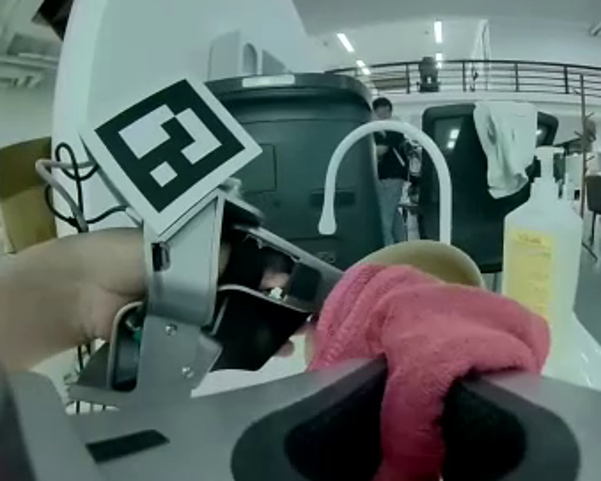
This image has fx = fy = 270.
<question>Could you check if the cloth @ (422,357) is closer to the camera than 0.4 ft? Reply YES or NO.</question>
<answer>YES</answer>
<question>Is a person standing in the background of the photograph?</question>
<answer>Yes, a person is standing there.</answer>
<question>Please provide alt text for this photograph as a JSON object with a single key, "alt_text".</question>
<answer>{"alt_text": "A gripper holds a pink cloth near a white curved faucet and a pump bottle, while a hand holds another device bearing a black-and-white square marker."}</answer>
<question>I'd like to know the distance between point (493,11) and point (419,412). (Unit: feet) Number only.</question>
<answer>22.3</answer>
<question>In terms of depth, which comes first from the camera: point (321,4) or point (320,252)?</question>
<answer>point (320,252)</answer>
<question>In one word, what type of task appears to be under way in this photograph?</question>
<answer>Cleaning</answer>
